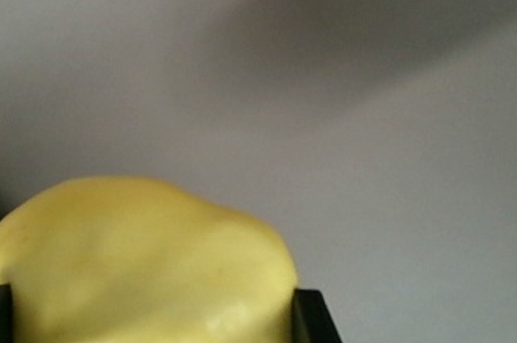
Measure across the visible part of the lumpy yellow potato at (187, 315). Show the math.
True size ≈ 6.6 cm
Edge pixels: (14, 310), (289, 318)
Apparent size = sqrt((289 - 14)^2 + (318 - 310)^2) = 275 px
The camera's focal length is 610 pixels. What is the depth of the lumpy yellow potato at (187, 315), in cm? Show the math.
Distance = focal length * true size / apparent size = 610 * 6.6 / 275 = 14.6 cm
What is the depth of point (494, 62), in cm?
28.5
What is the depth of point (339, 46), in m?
0.29
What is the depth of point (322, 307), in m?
0.14
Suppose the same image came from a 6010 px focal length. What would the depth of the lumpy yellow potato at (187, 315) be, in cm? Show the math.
Distance = focal length * true size / apparent size = 6010 * 6.6 / 275 = 144.2 cm
